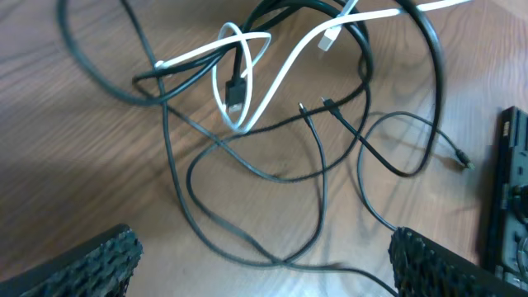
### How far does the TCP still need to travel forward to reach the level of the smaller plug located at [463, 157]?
11.3 inches.

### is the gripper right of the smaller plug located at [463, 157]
No.

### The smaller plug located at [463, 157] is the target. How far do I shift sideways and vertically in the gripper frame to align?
11.8 inches to the right, 4.6 inches down.

